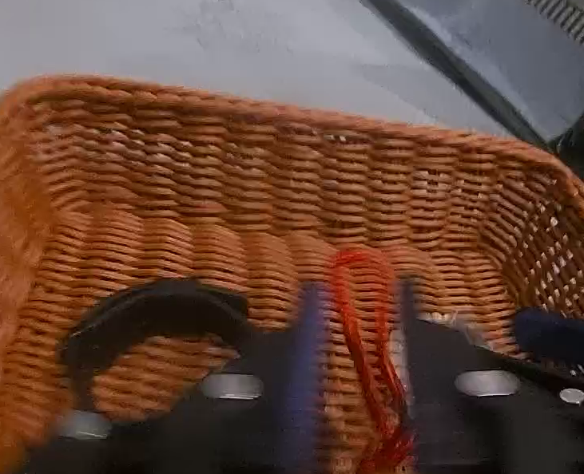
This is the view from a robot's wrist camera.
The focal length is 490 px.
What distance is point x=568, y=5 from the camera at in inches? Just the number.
15.3
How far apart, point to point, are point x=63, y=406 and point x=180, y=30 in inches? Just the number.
14.8
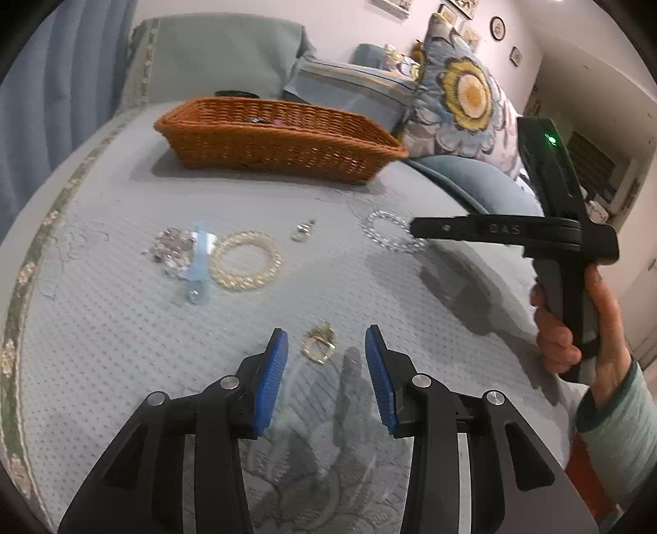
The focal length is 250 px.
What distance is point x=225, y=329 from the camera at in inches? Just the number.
5.0
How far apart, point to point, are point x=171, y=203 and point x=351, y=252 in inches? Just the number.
6.6
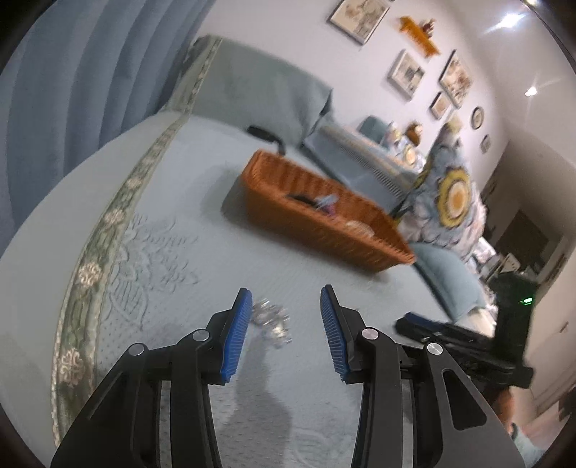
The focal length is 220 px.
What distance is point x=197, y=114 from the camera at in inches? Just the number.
34.2
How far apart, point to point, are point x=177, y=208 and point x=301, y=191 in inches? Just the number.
9.4
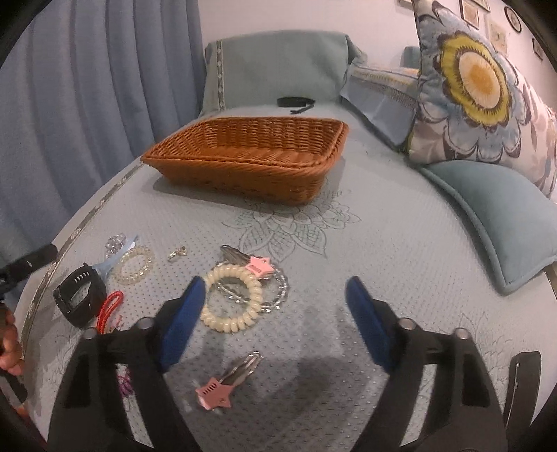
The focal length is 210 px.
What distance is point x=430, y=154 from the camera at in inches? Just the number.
11.7
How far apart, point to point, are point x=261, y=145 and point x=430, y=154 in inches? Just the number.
12.1
